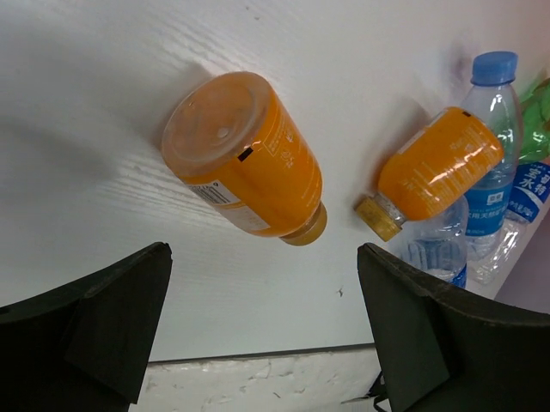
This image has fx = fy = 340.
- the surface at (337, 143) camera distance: 10 inches.
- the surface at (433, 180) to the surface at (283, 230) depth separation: 3 inches.
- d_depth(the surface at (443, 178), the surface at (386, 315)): 6 inches.
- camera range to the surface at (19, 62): 5 inches.
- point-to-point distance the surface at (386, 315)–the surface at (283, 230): 3 inches.
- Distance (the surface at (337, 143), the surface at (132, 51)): 6 inches.
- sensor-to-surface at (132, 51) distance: 6 inches.
